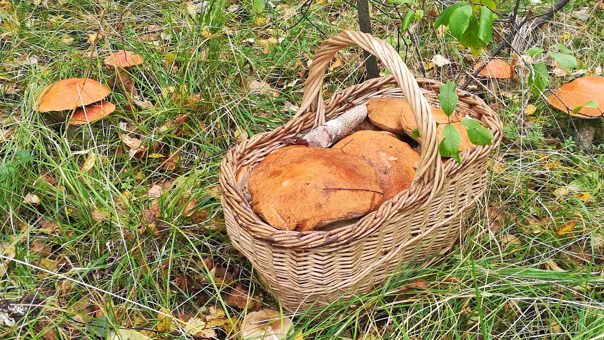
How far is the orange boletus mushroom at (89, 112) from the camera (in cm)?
125.0
